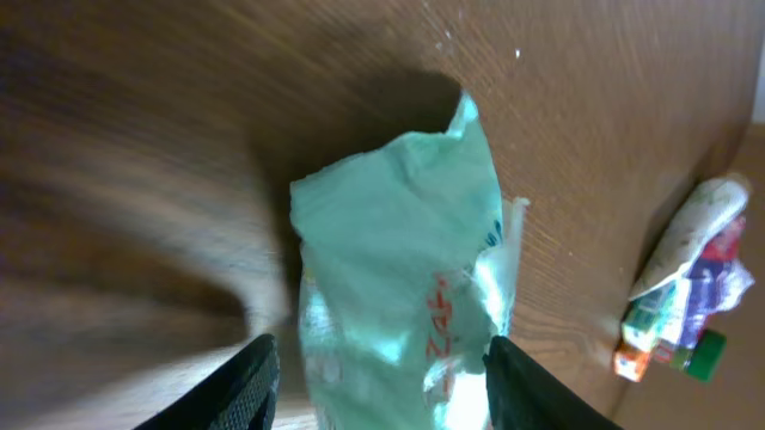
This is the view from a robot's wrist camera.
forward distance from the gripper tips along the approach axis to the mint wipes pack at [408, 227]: 1.0 cm
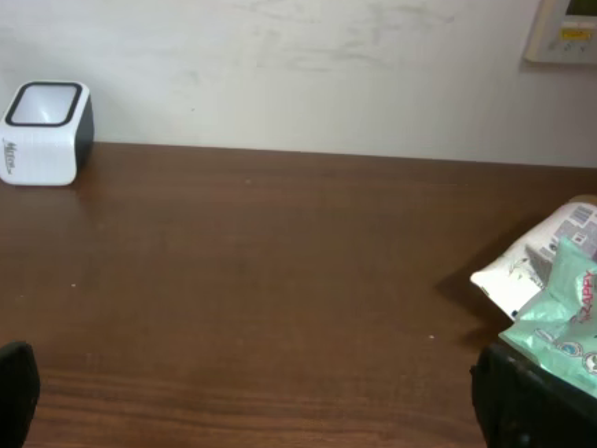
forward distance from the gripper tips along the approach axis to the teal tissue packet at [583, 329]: 15.7 cm
